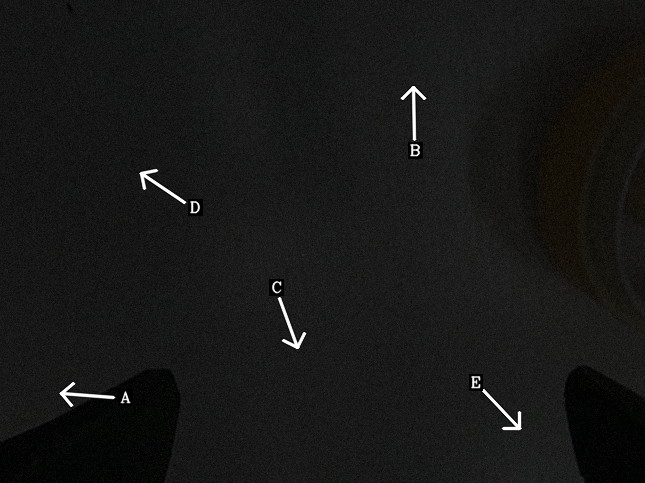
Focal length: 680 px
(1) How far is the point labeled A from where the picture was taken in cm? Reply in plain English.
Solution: Estimated at 25.8cm.
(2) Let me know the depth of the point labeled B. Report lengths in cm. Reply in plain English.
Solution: 25.3cm from the camera.
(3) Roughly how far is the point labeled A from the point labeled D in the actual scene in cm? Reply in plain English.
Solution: Just about 9.0cm.
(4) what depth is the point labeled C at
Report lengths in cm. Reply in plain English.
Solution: It's roughly 27.3cm from the lens.
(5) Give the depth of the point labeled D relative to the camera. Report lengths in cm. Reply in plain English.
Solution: 24.2cm from the camera.
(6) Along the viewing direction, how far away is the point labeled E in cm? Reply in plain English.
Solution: It's roughly 30.8cm from the lens.
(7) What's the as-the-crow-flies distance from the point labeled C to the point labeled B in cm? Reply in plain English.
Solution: Straight line: 11.0cm.
